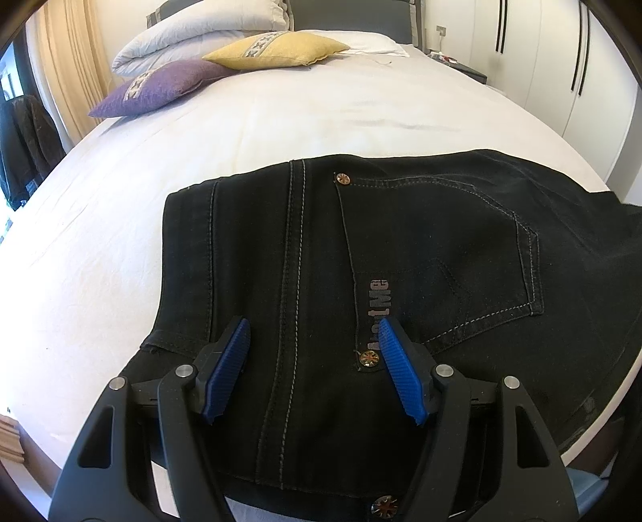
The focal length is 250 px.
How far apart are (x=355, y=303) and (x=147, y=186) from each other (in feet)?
0.97

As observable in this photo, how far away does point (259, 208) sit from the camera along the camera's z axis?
0.15 metres

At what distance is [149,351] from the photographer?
0.341ft

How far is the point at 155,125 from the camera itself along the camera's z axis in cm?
40.9

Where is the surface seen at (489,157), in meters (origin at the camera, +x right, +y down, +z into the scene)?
(0.169, -0.102, 0.184)

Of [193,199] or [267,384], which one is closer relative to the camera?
[267,384]

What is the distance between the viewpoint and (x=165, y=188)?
0.25 meters

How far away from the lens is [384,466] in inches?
3.06

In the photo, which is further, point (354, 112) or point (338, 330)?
point (354, 112)

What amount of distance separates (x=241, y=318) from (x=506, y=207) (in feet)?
0.62

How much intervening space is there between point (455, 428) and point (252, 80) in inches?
28.56

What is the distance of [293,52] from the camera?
0.52 meters

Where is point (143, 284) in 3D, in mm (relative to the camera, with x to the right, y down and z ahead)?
(-143, 19, 170)

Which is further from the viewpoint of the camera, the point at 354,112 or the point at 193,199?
the point at 354,112

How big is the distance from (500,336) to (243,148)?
12.26 inches

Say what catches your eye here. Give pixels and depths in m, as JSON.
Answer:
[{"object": "white bed", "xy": [279, 120], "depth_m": 0.315}]

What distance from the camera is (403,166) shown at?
0.18m

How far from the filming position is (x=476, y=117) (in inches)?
13.18
